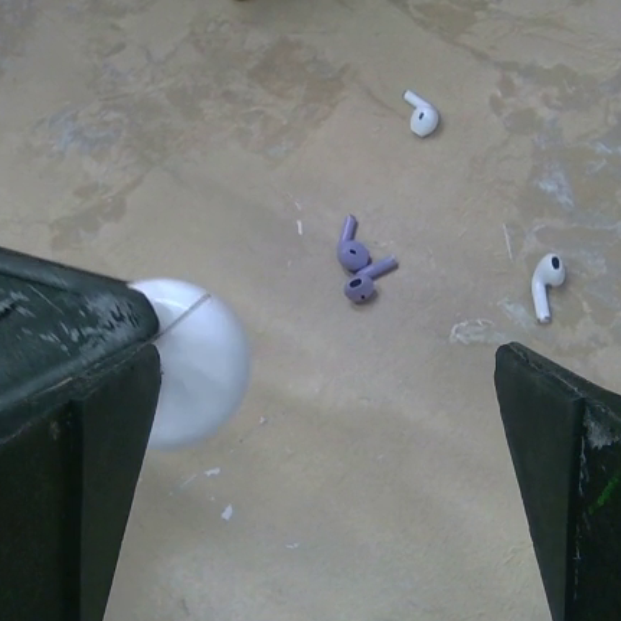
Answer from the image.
### Check whether the purple earbud @ [355, 258] lies right of the TCP.
Yes

### how much further forward from fingertips to the purple earbud @ [355, 258]
[cm] No need to be exact.
12 cm along the approach axis.

